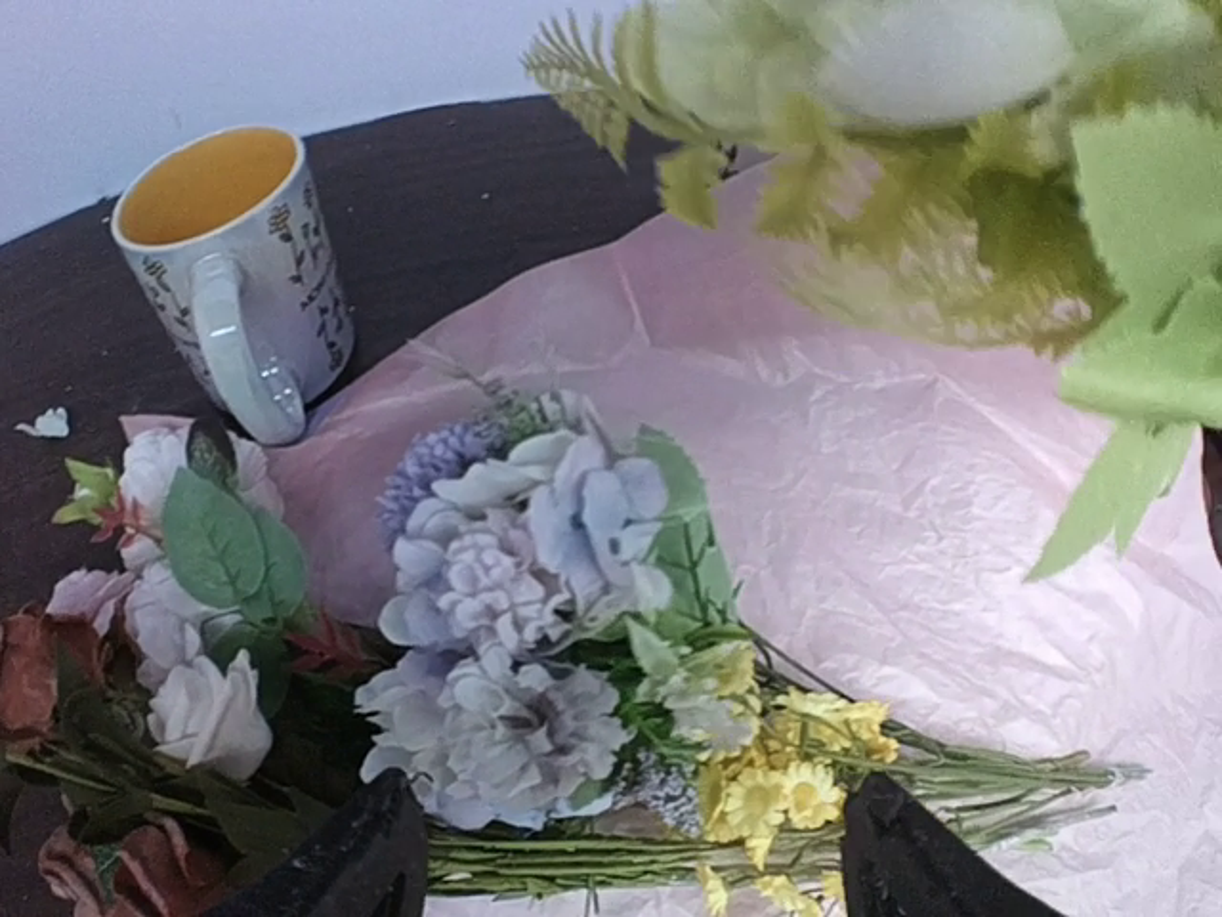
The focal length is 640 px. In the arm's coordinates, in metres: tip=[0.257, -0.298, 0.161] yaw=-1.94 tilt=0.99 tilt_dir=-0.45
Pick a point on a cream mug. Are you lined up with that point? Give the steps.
Cream mug: at (218, 266)
Spot straight below the gripper: (600, 820)
Error right in the image ≈ -0.149 m
Error up in the image ≈ 0.162 m
Image right, in the arm's axes = (cos(yaw), sin(yaw)) = (cos(-1.94), sin(-1.94)) = (-0.361, -0.933)
Image up, in the arm's axes = (-sin(yaw), cos(yaw)) = (0.933, -0.361)
Move = error right * image right + error up * image up = -0.149 * (-0.361, -0.933) + 0.162 * (0.933, -0.361) = (0.205, 0.081) m
New position = tip + move = (0.257, -0.298) + (0.205, 0.081) = (0.462, -0.217) m
Distance to move = sqrt(0.205^2 + 0.081^2) = 0.220 m
Lined up (within 0.02 m)? 0.220 >= 0.02, so no
